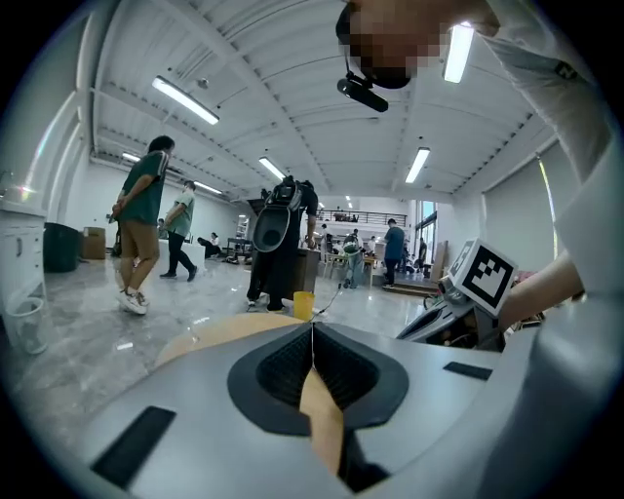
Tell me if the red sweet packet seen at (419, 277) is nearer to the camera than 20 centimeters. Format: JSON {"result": null}
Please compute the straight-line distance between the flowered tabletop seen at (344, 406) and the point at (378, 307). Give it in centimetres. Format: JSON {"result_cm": null}
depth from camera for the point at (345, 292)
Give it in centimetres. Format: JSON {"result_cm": 281}
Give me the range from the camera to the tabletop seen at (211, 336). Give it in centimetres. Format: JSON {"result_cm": 33}
